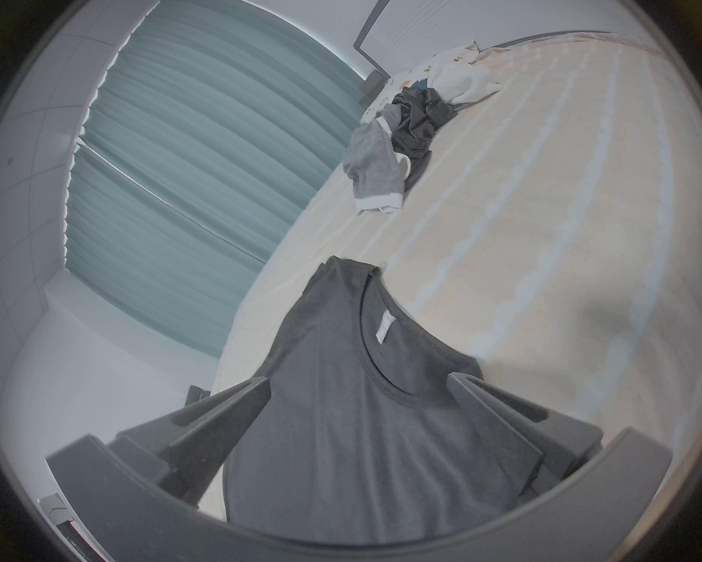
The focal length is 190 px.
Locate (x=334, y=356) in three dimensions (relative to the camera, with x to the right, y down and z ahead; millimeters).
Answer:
(-21, 97, 243)

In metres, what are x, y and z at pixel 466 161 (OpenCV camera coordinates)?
(0.164, -0.170, 0.227)

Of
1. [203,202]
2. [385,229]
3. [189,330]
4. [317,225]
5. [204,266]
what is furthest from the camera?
[189,330]

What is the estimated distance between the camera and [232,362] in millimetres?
741

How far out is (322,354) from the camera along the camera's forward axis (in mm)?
265

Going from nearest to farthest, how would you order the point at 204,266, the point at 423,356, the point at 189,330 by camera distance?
the point at 423,356 < the point at 204,266 < the point at 189,330

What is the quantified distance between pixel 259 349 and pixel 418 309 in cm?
49.5

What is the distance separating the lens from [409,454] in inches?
4.50

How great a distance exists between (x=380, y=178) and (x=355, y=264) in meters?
0.17

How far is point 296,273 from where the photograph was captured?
0.57 metres

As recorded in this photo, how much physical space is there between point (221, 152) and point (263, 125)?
1.181 ft

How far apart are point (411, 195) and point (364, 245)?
0.12 meters

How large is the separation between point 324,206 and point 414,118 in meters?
0.49

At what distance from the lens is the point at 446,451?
96 mm

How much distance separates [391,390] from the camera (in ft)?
0.52

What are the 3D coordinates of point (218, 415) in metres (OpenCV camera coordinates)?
(-0.047, 0.048, 0.052)

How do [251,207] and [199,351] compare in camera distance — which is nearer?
[251,207]

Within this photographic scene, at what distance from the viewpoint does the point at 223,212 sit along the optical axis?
1.34 m

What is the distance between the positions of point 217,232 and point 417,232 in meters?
1.70

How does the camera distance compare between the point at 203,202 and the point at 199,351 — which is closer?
the point at 203,202

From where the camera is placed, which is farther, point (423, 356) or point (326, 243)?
point (326, 243)

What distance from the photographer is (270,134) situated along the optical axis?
112.2 centimetres

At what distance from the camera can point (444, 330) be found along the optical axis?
152 millimetres
